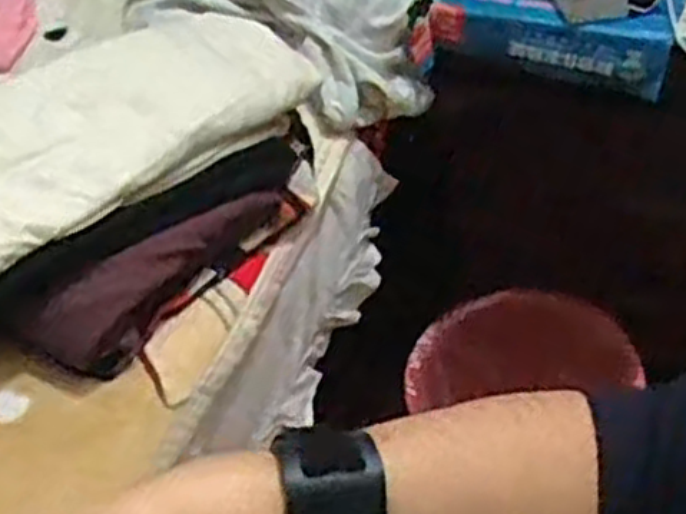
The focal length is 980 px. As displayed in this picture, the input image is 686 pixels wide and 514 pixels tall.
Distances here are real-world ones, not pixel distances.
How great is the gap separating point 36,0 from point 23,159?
360mm

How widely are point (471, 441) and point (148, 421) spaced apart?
36.8cm

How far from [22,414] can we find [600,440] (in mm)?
426

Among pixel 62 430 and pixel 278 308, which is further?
pixel 278 308

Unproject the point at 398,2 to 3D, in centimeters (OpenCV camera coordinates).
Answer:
(5.1, -23.2, 89.0)

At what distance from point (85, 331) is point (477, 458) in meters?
0.39

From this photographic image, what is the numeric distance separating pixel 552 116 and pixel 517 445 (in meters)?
0.57

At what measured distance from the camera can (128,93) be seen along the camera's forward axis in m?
0.73

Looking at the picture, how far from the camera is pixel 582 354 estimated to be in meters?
1.03

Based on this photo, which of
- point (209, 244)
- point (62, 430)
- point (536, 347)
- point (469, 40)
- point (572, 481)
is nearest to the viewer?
point (572, 481)

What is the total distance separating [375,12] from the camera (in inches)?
35.11

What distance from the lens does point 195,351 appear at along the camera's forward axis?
0.73 m

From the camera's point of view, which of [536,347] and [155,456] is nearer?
[155,456]

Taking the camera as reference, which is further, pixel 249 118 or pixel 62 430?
pixel 249 118

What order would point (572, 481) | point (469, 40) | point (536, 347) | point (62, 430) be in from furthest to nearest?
point (536, 347)
point (469, 40)
point (62, 430)
point (572, 481)

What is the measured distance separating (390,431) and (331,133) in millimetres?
528

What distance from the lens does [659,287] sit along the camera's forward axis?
3.471 ft

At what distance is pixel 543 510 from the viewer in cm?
35.8

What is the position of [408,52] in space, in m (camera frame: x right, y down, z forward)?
(0.060, -0.186, 0.888)

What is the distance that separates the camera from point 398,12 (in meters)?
0.89

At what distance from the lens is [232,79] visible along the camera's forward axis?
0.77 meters

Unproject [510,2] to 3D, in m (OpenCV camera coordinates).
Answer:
(0.148, -0.226, 0.852)

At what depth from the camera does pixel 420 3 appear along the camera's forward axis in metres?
0.85
